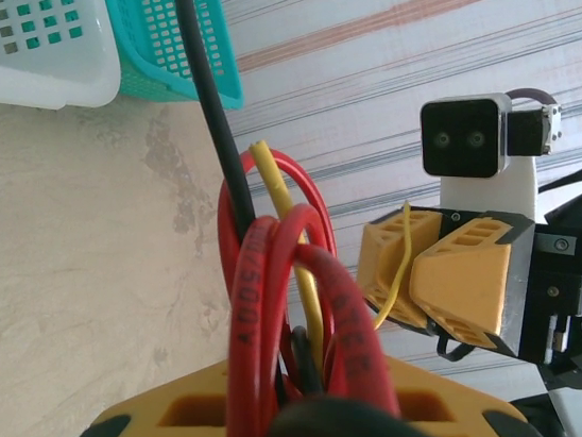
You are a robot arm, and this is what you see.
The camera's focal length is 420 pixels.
From where the picture was taken, the spot at (484, 103) is about 20.0 centimetres away.
In camera coordinates, the spot at (390, 152) has a depth of 72.4 centimetres.
From where the picture was taken, the spot at (530, 80) is about 66.1 centimetres away.
